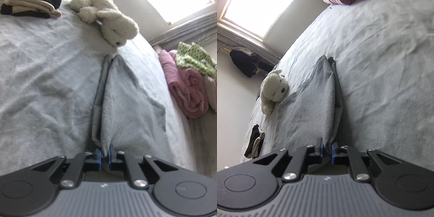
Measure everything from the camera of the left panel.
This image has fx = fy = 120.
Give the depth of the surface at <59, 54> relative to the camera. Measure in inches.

Around 7.7 in

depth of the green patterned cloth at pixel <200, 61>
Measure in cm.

Around 81.8 cm

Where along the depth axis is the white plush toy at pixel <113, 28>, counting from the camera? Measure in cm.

Around 35.0 cm

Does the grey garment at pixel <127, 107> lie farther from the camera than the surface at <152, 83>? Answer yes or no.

No

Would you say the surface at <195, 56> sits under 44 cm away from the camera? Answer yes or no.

No

